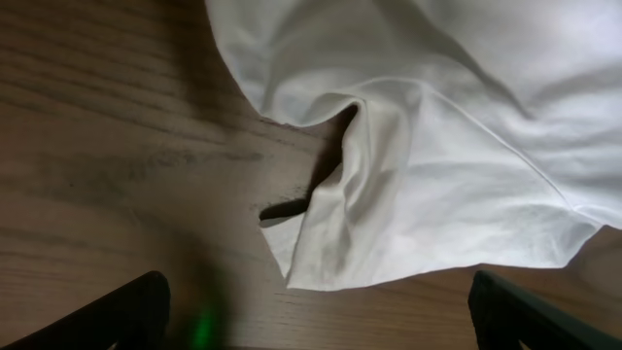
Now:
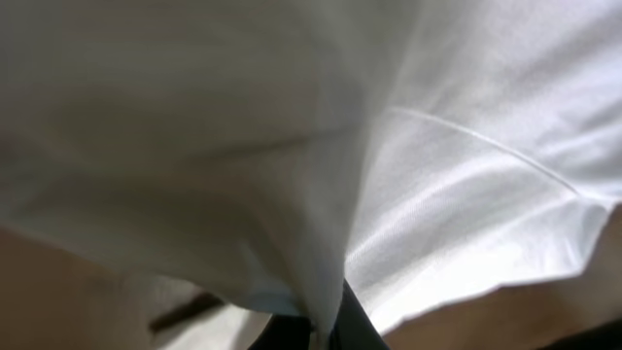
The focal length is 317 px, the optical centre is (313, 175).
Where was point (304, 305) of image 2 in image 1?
on the gripper
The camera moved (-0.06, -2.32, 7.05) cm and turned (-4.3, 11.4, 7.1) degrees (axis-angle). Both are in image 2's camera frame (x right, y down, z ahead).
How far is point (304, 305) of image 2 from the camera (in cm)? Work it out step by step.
Same point in image 1: it moves with the camera, so can't triangulate
Estimated depth ≈ 7.2 cm
